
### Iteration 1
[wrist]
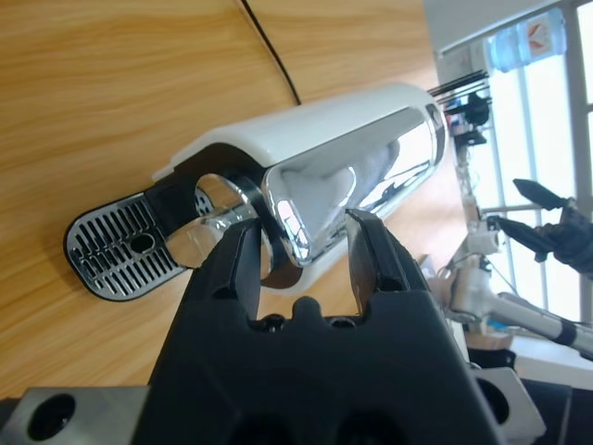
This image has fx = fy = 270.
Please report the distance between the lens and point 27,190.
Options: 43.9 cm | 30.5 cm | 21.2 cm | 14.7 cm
21.2 cm

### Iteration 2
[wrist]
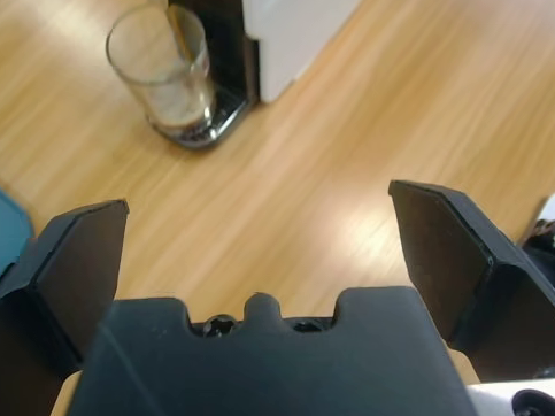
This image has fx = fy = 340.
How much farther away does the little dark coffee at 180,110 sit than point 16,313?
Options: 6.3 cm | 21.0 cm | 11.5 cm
21.0 cm
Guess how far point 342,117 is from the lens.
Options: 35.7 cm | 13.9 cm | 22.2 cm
35.7 cm
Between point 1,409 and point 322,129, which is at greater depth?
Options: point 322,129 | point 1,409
point 322,129
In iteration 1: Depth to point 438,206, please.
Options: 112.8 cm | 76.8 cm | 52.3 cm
76.8 cm

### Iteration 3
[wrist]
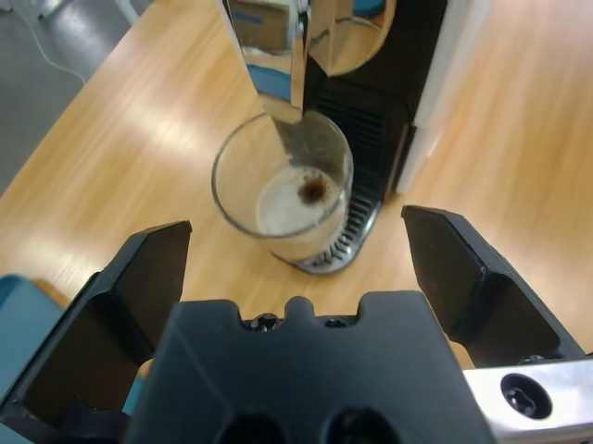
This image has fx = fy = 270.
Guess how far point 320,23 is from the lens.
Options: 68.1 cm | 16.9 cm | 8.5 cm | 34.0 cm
8.5 cm
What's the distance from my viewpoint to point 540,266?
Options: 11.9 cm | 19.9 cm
19.9 cm
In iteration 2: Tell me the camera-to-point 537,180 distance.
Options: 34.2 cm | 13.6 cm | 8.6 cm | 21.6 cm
34.2 cm
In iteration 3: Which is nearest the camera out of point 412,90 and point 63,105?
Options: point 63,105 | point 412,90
point 412,90
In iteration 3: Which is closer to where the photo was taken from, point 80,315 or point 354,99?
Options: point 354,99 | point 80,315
point 80,315
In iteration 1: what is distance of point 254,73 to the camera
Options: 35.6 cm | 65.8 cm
35.6 cm
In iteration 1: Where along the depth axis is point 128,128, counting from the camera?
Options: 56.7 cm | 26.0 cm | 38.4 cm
26.0 cm
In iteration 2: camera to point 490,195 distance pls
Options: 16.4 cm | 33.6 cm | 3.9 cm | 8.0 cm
33.6 cm
